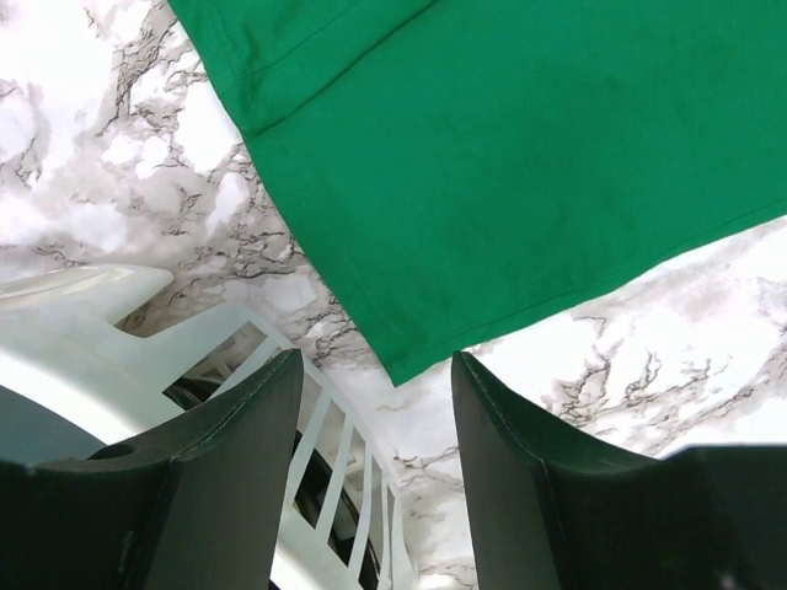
Lateral offset direction of the green cloth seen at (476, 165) relative to the TCP: left or right?
Answer: right
How far forward until the jaws are level with the green cloth? [centimeters]
Answer: 13.6 centimetres
